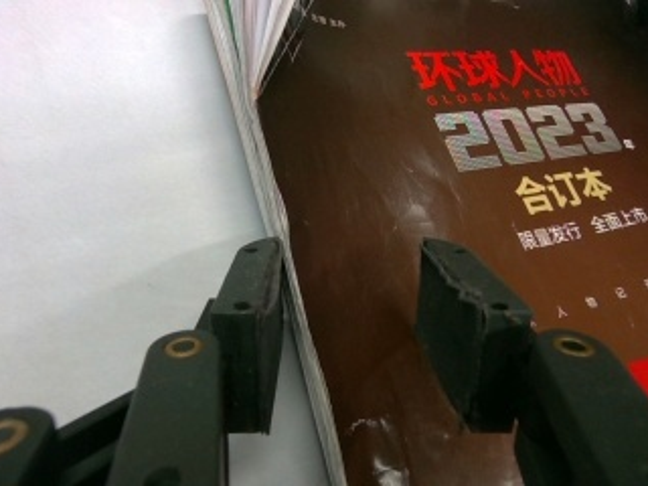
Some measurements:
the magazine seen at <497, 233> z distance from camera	0.13 meters
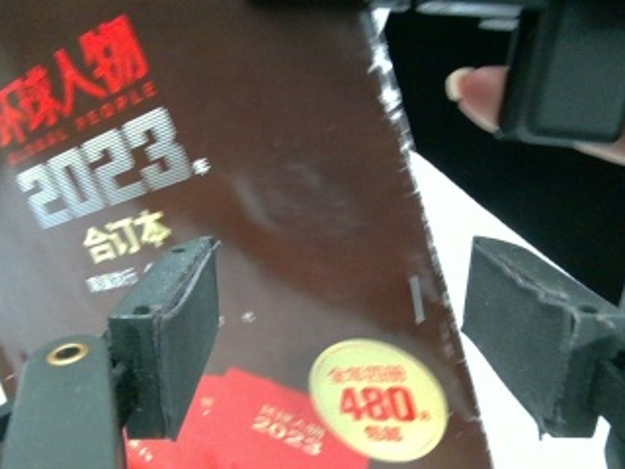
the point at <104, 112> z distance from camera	0.12 meters
